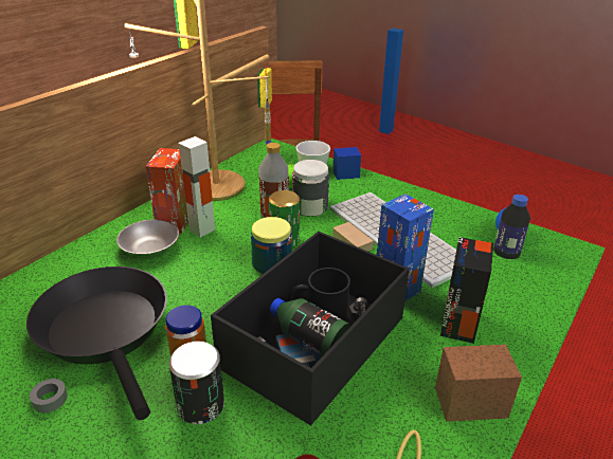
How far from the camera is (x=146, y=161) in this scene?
1.368 m

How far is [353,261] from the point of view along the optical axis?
42.36 inches

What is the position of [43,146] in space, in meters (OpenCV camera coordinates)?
(-0.526, -0.167, 1.133)

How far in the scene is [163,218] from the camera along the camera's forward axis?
4.211 ft

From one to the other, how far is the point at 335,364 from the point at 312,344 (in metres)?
0.068

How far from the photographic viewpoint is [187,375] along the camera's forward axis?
811mm

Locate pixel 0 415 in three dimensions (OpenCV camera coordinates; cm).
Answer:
(-47.5, 28.8, 88.5)

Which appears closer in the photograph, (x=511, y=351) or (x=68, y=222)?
(x=511, y=351)

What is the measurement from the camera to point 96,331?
103.1cm

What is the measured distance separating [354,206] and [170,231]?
440 millimetres

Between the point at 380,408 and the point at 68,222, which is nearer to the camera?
the point at 380,408

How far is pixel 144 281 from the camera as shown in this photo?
43.68 inches

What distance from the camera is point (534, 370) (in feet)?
3.171

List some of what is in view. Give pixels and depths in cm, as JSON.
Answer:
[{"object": "sponge", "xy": [185, 19], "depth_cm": 129.1}, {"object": "can", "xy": [197, 382], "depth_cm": 81.6}, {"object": "mug", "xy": [327, 285], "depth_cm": 105.8}, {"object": "box", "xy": [467, 289], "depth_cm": 95.8}]

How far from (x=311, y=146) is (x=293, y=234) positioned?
1.303ft

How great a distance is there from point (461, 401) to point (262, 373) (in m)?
0.309

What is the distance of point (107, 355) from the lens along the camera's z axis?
951mm
